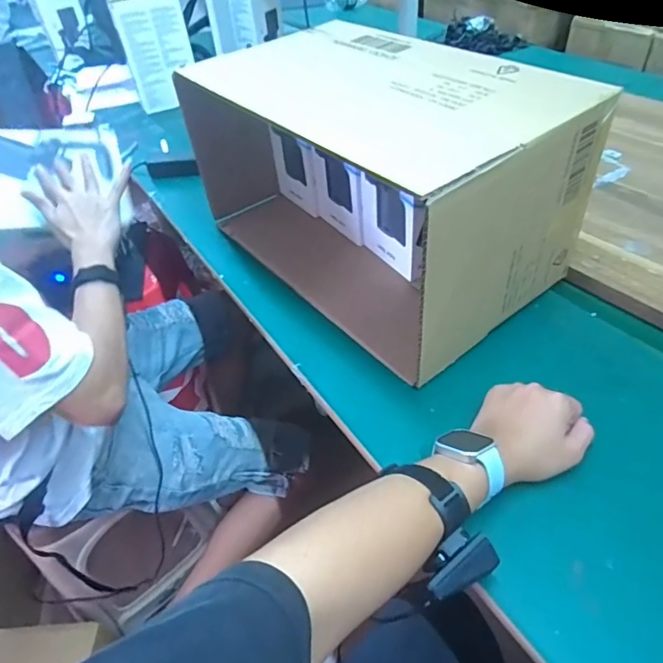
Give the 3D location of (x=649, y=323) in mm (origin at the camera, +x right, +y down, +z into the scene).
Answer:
(390, -10, 610)

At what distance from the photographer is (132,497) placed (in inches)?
30.25

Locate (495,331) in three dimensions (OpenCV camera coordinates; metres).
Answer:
(0.203, 0.000, 0.616)

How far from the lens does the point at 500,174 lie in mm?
442

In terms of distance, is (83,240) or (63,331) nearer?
(63,331)

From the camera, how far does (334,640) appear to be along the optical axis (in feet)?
1.023

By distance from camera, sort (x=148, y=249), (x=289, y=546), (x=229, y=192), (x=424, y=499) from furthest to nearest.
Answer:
(x=148, y=249), (x=229, y=192), (x=424, y=499), (x=289, y=546)

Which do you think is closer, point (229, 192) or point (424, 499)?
point (424, 499)

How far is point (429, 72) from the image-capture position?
1.932 ft

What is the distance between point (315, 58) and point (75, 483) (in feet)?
2.194

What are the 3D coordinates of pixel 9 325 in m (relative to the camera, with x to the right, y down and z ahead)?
(-0.322, -0.006, 0.498)

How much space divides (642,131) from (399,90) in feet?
1.899

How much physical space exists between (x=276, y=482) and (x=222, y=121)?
632mm

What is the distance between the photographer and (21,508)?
67.8 centimetres

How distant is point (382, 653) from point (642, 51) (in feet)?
4.726

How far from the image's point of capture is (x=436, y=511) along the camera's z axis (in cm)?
38.6

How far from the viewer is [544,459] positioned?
468 mm

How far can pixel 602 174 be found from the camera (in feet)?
2.693

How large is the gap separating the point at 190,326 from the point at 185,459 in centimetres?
29.0

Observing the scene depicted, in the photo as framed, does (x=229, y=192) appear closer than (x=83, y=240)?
No

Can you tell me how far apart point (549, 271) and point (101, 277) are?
0.581 m

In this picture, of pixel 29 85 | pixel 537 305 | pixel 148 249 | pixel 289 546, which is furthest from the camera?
pixel 29 85

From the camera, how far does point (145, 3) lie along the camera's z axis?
3.509ft
